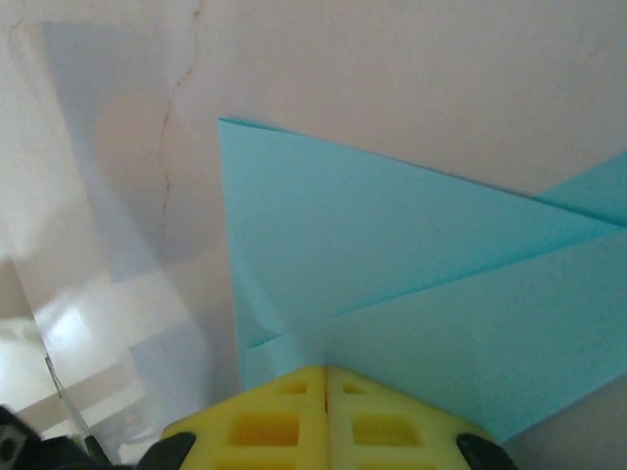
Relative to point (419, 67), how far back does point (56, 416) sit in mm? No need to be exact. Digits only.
654
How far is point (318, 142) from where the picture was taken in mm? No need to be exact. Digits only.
74
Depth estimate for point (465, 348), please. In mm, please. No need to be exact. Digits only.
64
